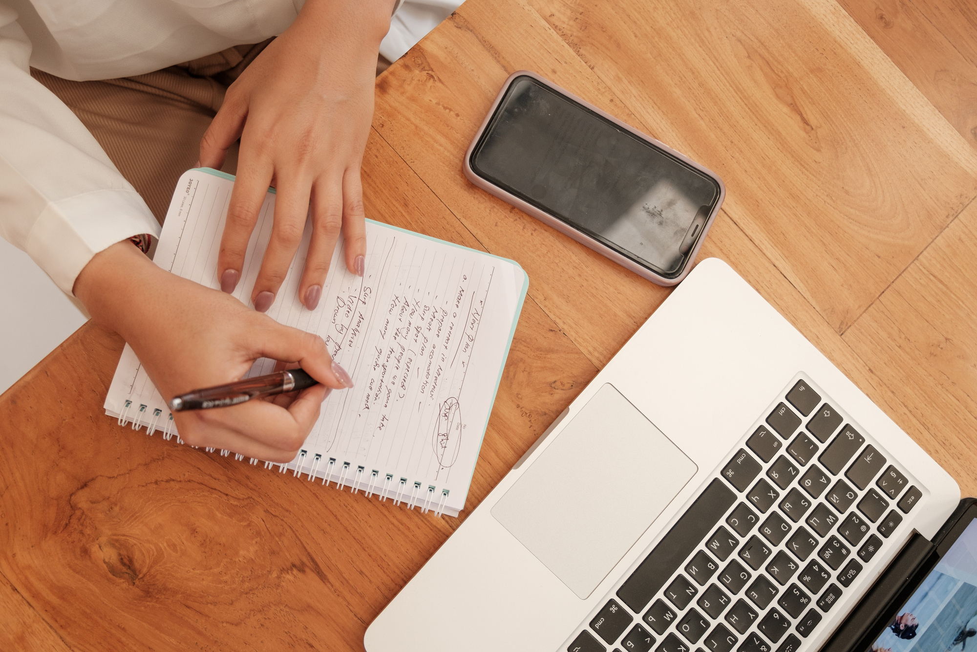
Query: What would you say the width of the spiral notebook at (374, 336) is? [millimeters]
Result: 160mm.
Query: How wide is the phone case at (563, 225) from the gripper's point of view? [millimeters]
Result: 77mm.
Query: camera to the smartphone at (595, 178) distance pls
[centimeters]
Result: 41.1cm.
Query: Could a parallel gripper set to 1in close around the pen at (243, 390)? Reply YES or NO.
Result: YES.
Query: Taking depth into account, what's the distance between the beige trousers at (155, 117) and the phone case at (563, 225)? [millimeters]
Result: 321mm.
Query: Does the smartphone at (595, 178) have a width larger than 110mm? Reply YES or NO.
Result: NO.
